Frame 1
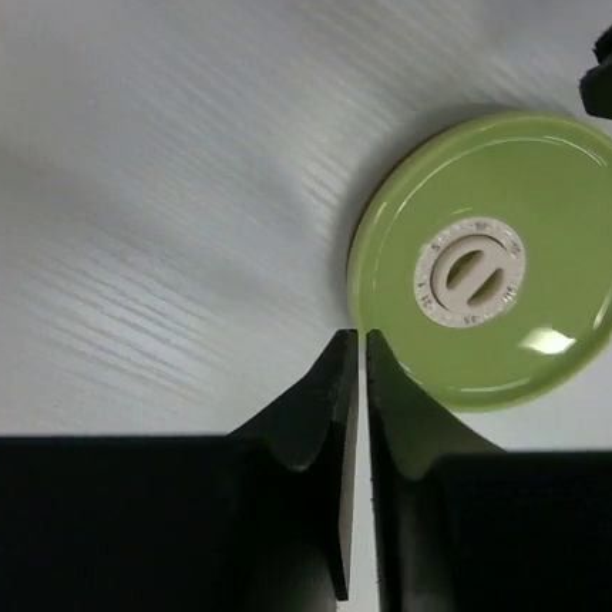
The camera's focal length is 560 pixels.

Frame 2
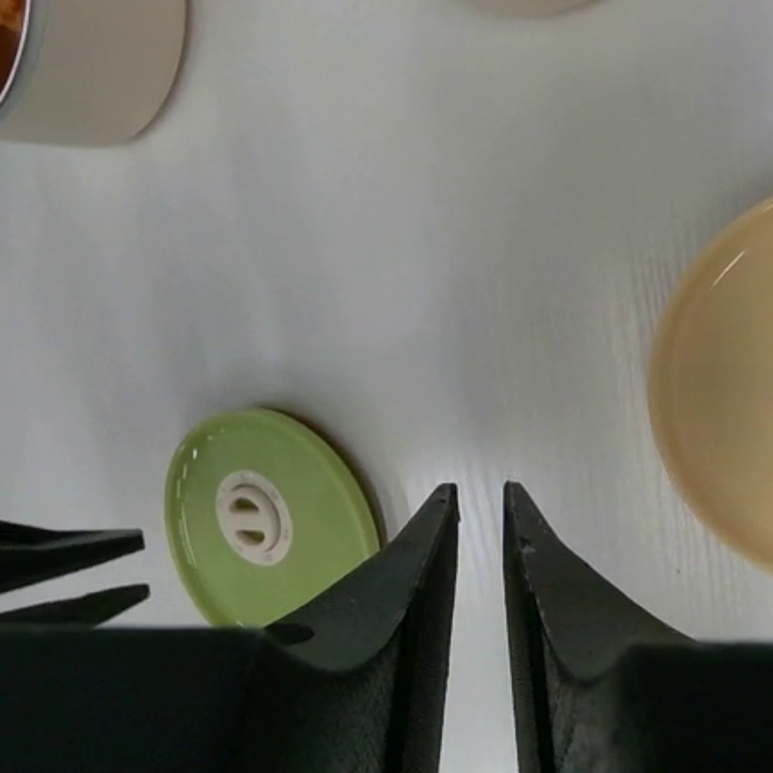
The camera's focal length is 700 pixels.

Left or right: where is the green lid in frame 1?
Right.

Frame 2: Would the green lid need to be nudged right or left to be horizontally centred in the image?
Right.

